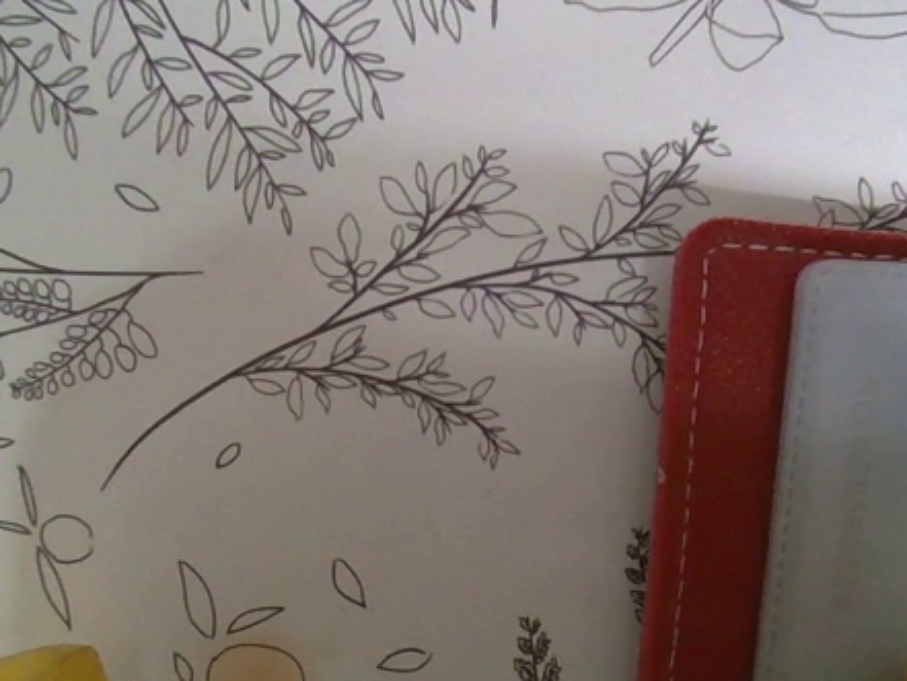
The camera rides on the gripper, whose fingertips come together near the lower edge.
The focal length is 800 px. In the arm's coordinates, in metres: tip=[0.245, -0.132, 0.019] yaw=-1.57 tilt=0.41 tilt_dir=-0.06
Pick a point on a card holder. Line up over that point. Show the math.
Card holder: at (700, 570)
Where the gripper would land: (503, 650)
Error right in the image ≈ 0.023 m
Error up in the image ≈ 0.011 m
Image right, in the arm's axes = (cos(yaw), sin(yaw)) = (cos(-1.57), sin(-1.57)) = (0.001, -1.000)
Image up, in the arm's axes = (-sin(yaw), cos(yaw)) = (1.000, 0.001)
Move = error right * image right + error up * image up = 0.023 * (0.001, -1.000) + 0.011 * (1.000, 0.001) = (0.011, -0.023) m
Goal = tip + move = (0.245, -0.132) + (0.011, -0.023) = (0.256, -0.155) m
Length of the move = sqrt(0.011^2 + (-0.023)^2) = 0.025 m
Lined up already (within 0.02 m)? 0.025 >= 0.02, so no
